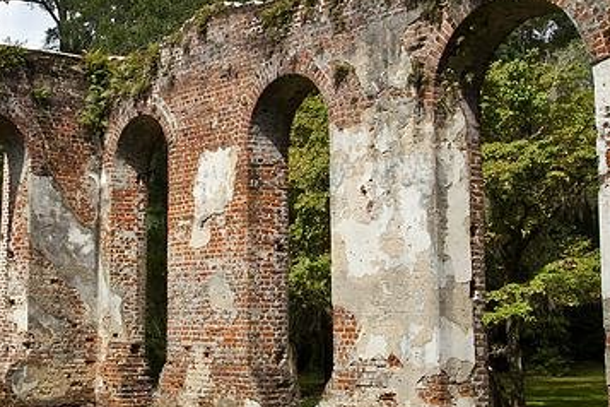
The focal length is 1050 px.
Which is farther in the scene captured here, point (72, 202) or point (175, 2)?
point (175, 2)

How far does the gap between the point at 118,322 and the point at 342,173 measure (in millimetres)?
5073

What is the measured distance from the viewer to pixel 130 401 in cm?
1504

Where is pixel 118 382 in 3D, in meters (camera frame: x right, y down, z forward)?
(-2.71, 2.59, 15.18)

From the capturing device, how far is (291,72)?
1279 centimetres

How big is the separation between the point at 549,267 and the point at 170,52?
6327 millimetres

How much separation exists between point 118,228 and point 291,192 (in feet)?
15.4

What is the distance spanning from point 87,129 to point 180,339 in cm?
414

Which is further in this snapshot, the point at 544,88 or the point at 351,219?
the point at 544,88

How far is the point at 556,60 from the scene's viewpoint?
77.0 feet

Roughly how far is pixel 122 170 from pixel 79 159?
2.39ft

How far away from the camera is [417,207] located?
11078 millimetres

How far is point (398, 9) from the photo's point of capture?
1160cm

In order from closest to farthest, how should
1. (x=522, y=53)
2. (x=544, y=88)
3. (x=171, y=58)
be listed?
(x=171, y=58) < (x=544, y=88) < (x=522, y=53)

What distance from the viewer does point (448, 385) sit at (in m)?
10.7

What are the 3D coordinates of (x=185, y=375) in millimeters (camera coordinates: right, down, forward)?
(-1571, 2245, 13746)

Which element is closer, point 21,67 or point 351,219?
point 351,219

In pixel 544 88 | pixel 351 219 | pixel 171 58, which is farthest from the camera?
pixel 544 88

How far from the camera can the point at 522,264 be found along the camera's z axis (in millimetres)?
17945

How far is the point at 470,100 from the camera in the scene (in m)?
11.4

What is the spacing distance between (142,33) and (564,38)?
11285mm

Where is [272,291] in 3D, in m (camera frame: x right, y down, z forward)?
(-0.41, 1.09, 13.15)

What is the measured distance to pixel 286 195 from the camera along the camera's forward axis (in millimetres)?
13467
